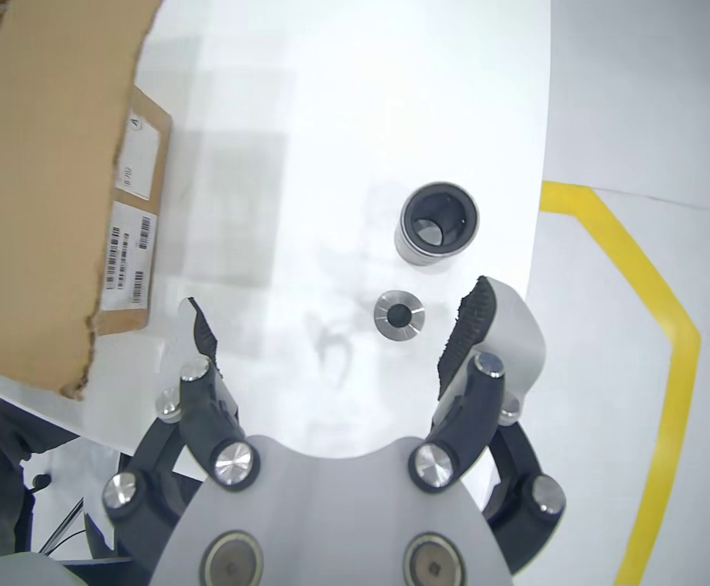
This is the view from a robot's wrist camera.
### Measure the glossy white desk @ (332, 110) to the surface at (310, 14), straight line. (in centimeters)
11.6 centimeters

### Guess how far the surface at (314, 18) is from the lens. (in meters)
0.259 meters

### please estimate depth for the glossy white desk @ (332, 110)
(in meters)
0.255 meters

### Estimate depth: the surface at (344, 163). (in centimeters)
25.3 centimeters

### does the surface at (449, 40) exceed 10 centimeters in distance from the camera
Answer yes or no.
Yes

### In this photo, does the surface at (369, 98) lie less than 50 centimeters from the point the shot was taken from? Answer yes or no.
Yes

